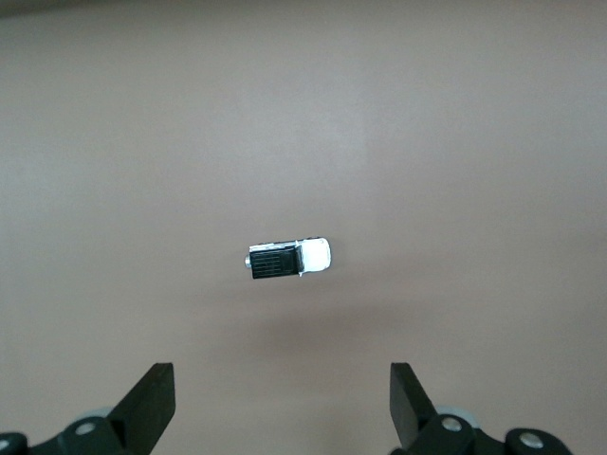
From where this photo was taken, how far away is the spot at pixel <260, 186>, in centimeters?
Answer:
58.9 centimeters
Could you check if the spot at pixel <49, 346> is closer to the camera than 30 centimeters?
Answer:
Nope
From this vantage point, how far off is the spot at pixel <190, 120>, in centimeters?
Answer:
58.0 centimeters
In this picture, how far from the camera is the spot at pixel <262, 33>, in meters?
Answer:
0.563 meters
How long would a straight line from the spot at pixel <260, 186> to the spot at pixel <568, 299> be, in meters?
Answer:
0.533 meters
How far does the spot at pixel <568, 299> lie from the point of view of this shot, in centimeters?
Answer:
59.3 centimeters
